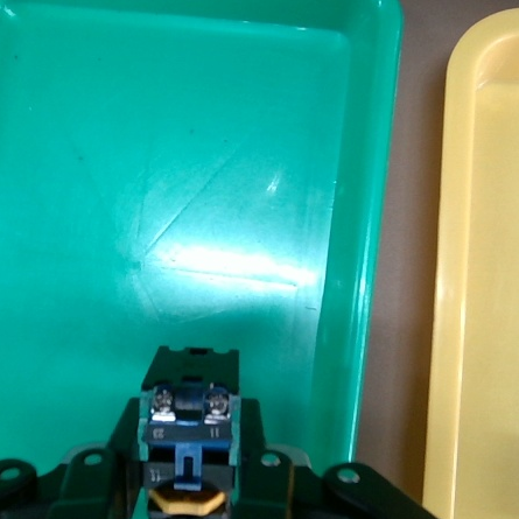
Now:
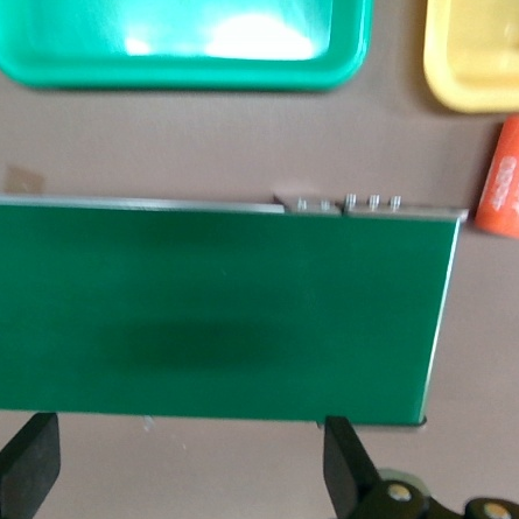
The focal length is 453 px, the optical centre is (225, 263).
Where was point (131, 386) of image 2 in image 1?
out of view
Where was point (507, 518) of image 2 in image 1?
on the gripper
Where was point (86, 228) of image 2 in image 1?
out of view
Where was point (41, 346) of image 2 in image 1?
out of view
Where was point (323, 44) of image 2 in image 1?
out of view
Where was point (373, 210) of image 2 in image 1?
out of view
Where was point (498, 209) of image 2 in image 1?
out of view
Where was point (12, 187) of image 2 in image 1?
out of view
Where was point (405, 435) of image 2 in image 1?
out of view
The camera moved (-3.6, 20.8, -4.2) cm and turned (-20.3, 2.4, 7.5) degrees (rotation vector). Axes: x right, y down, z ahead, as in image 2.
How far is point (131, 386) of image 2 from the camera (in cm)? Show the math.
In image 1: out of view, so can't triangulate
Depth ~ 30.9 cm
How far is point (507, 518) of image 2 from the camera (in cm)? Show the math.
In image 1: it moves with the camera, so can't triangulate
Depth ~ 9.2 cm
